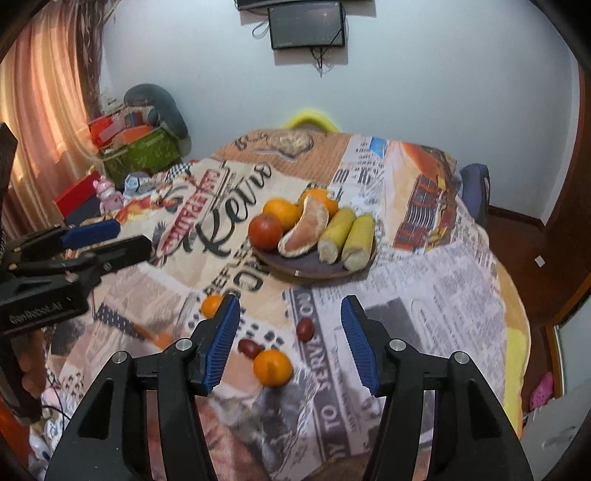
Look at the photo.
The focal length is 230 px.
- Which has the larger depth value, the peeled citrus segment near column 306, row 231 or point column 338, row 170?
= point column 338, row 170
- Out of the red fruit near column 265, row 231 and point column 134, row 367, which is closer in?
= point column 134, row 367
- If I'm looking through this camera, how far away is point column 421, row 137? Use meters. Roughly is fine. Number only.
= 1.09
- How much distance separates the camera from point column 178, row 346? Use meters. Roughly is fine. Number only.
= 0.07
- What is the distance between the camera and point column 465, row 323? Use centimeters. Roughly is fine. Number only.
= 22
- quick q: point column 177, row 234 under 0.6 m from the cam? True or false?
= True.
